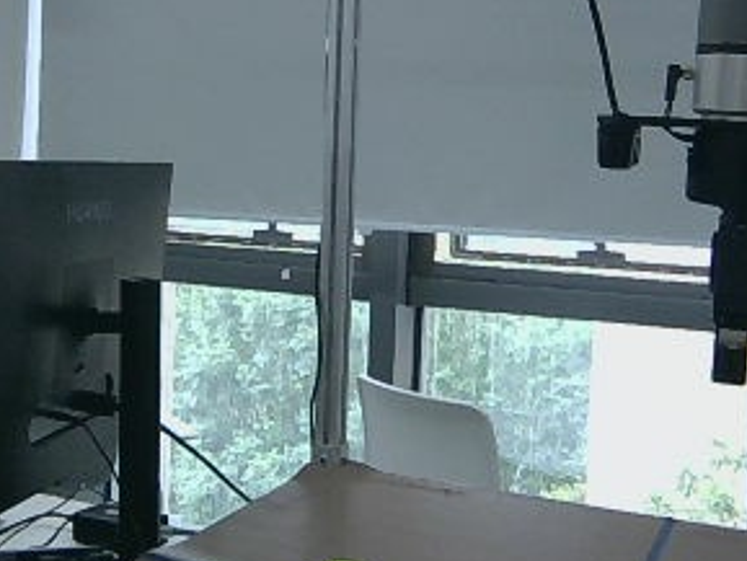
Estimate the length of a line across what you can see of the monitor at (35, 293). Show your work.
True size ≈ 31.1 cm
Edge pixels: (28, 494), (40, 161)
Size in pixels = √((40 - 28)² + (494 - 161)²) = 333 px
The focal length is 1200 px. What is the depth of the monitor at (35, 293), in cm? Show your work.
Depth = focal length · true size / size in pixels = 1200 · 31.1 / 333 = 112.1 cm
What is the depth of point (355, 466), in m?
1.373
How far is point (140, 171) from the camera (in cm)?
131.8
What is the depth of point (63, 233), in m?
1.142
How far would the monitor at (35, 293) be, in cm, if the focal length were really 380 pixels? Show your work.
Depth = focal length · true size / size in pixels = 380 · 31.1 / 333 = 35.5 cm
